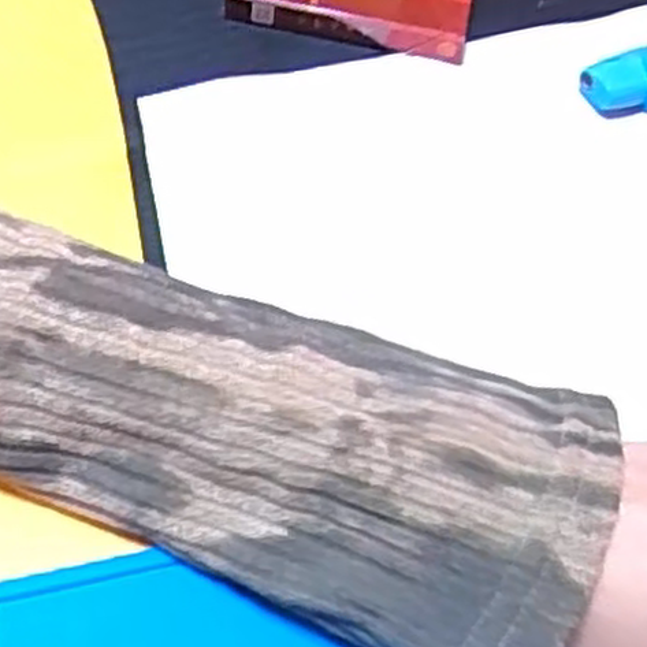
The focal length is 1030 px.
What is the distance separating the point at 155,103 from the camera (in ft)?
1.320

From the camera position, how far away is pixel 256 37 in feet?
1.411

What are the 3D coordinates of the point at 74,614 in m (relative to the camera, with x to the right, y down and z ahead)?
(-0.068, 0.080, 0.276)

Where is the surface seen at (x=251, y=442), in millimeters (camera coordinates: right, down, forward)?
(-19, 31, 268)

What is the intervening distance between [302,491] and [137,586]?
0.056 m

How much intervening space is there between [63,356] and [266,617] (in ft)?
0.297

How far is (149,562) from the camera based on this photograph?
28.4 centimetres

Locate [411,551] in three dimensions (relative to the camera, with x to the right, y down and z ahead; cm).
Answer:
(2.2, 5.8, 26.4)

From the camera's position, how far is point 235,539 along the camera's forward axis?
27.5cm

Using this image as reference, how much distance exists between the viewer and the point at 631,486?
27.1cm

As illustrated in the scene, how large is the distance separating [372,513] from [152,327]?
77mm

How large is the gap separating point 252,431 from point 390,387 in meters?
0.040

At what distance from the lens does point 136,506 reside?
0.278 meters

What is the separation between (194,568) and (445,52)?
0.813ft

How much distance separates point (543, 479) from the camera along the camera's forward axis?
265mm

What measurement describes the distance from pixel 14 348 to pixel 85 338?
1.9 centimetres

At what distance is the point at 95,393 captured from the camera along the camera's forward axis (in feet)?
0.891

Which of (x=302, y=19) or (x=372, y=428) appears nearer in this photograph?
(x=372, y=428)

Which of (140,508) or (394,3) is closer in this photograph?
(140,508)

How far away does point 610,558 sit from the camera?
0.259m

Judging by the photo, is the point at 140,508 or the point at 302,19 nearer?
the point at 140,508
